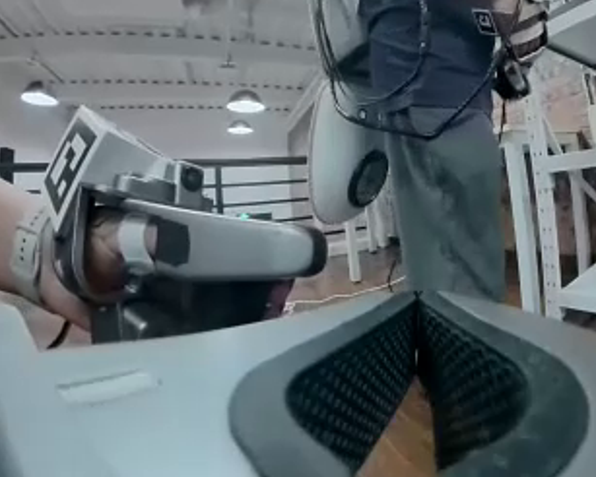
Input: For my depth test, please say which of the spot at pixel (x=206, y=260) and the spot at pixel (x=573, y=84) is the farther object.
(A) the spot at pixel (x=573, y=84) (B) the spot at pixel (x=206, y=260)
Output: A
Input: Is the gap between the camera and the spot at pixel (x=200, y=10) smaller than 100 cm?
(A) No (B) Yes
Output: A
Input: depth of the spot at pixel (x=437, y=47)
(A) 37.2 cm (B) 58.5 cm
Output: A
